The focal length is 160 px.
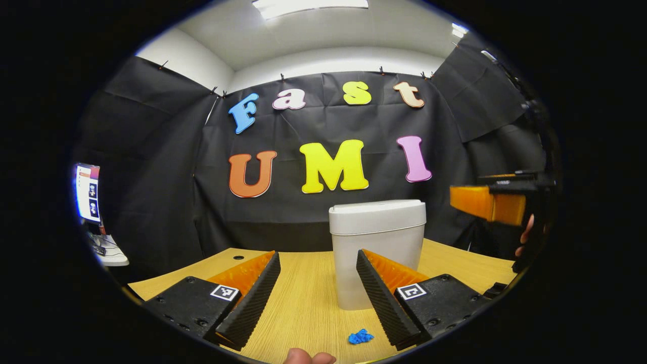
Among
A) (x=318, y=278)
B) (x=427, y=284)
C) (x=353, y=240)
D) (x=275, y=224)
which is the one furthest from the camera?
(x=275, y=224)

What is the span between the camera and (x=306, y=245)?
741 mm

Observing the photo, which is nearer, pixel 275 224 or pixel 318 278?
pixel 318 278

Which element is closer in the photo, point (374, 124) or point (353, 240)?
point (353, 240)

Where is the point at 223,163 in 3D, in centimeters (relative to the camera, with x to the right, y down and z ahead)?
(-58.9, -15.1, 82.8)

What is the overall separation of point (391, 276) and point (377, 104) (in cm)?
107.1

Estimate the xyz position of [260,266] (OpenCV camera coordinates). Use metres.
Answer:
(-0.049, 0.073, 0.107)

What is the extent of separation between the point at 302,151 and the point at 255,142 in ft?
0.995

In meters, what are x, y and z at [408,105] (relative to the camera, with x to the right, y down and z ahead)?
(0.573, -0.602, 0.827)

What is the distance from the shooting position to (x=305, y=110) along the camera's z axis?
2.893 feet

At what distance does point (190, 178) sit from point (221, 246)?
489 millimetres

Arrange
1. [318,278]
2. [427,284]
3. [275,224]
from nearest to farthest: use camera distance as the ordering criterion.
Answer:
1. [427,284]
2. [318,278]
3. [275,224]

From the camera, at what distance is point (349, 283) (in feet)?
0.841

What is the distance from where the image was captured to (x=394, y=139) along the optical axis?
2.690ft

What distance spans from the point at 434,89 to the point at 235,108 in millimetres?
1457

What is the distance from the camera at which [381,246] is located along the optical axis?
0.246 meters

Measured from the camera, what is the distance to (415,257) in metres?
0.245

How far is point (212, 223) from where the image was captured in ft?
2.468

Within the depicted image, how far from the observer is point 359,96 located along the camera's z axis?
88.8 cm

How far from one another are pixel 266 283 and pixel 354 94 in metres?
1.130

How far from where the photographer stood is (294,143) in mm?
854

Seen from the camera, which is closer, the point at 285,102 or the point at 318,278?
the point at 318,278

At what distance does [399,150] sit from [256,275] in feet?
2.979
